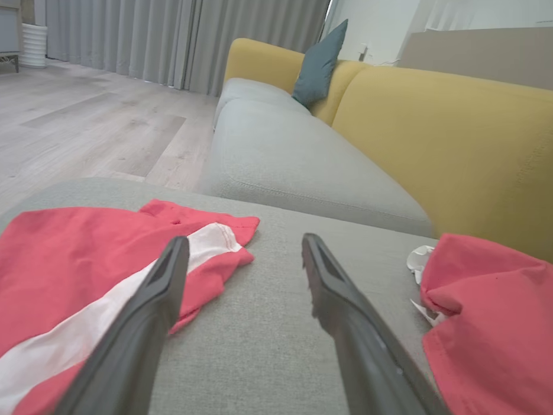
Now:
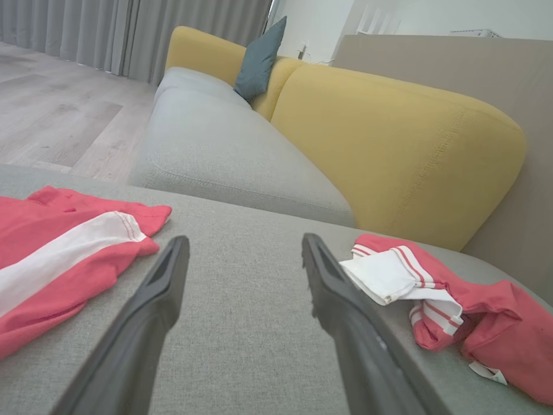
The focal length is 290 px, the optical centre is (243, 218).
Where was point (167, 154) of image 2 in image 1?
[239, 165]
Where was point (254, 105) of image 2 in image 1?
[314, 111]
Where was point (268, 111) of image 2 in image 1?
[329, 116]
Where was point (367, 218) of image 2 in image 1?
[447, 228]
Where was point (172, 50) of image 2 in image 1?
[231, 61]
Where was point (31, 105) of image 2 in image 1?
[107, 121]
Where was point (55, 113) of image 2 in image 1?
[128, 127]
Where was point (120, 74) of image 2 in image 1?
[182, 88]
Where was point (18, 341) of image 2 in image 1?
hidden
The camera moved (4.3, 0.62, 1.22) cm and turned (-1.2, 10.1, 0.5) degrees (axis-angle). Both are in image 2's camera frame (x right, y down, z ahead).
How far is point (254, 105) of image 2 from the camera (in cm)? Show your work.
Same point in image 1: (314, 111)
Lens distortion: small
Corrected for the turn = (314, 111) rotated by (1.2, -10.1, -0.5) degrees = (261, 107)
Disparity in x = 261 − 254 = 7 px, too small to triangulate
Depth ≈ 188.3 cm
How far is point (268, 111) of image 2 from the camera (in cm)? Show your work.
Same point in image 1: (329, 116)
Lens distortion: small
Corrected for the turn = (329, 116) rotated by (1.2, -10.1, -0.5) degrees = (275, 112)
Disparity in x = 275 − 268 = 7 px, too small to triangulate
Depth ≈ 168.3 cm
